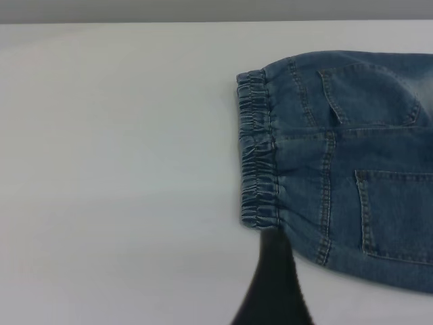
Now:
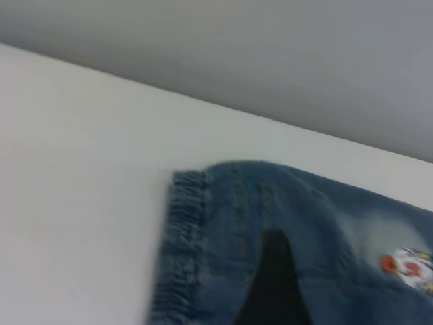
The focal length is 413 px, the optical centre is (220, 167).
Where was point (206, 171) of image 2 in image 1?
[265, 69]
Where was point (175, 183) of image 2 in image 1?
[240, 83]
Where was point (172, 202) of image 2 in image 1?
[241, 99]
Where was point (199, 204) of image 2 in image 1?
[265, 95]
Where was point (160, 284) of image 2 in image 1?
[245, 157]
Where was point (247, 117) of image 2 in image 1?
[294, 24]
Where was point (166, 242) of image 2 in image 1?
[243, 128]
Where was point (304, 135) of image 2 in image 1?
[354, 25]
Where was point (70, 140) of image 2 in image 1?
[148, 75]
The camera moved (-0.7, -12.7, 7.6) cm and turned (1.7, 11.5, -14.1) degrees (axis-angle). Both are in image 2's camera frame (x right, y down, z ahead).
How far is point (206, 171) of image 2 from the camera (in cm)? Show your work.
Match in image 1: (265, 69)
Lens distortion: small
With the camera's turn undone = (265, 69) rotated by (-1.7, -11.5, 14.1) degrees = (203, 86)
Parallax in y = 86 − 171 = -85 px
Pixels from centre = 86 − 167 = -81 px
Depth = (focal length × move down − pixels from centre × move ahead) / parallax = (413 × (-12.7) − (-81) × 7.6) / (-85) = (-5245.1 − (-615.6)) / (-85) = -4629.5 / (-85) = 54.5 cm
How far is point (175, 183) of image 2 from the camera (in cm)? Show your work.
Match in image 1: (240, 83)
Lens distortion: small
With the camera's turn undone = (240, 83) rotated by (-1.7, -11.5, 14.1) degrees = (176, 92)
Parallax in y = 92 − 183 = -91 px
Pixels from centre = 92 − 167 = -75 px
Depth = (focal length × move down − pixels from centre × move ahead) / parallax = (413 × (-12.7) − (-75) × 7.6) / (-91) = (-5245.1 − (-570)) / (-91) = -4675.1 / (-91) = 51.4 cm
